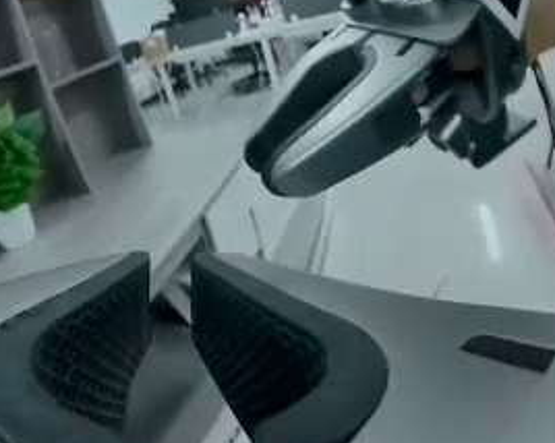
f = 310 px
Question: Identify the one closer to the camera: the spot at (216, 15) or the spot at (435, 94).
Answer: spot at (435, 94)

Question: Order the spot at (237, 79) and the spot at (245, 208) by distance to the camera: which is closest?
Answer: spot at (245, 208)

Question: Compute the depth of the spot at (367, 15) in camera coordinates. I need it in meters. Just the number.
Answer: 0.17

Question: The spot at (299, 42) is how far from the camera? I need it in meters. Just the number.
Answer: 2.66

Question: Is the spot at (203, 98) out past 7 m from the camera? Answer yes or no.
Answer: No.

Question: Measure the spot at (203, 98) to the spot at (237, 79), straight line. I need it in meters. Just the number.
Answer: 0.51

